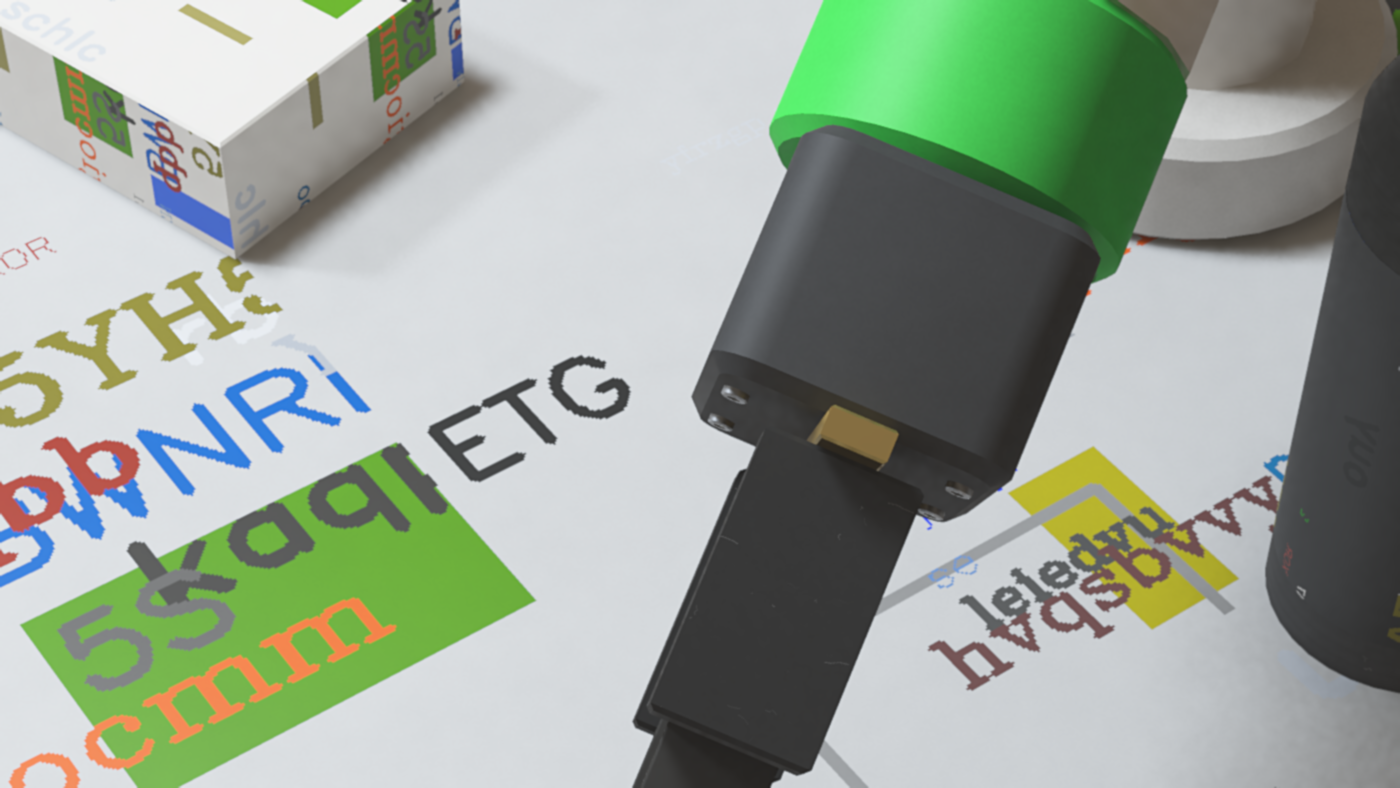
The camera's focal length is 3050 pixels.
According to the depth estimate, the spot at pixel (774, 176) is 83.0 cm from the camera.
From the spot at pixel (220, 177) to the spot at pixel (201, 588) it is 11.8 cm.
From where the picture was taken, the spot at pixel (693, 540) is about 73.6 cm away.
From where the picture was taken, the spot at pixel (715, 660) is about 50.8 cm away.
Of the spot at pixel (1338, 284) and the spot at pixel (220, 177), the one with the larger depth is the spot at pixel (220, 177).
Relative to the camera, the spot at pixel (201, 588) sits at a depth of 72.4 cm.
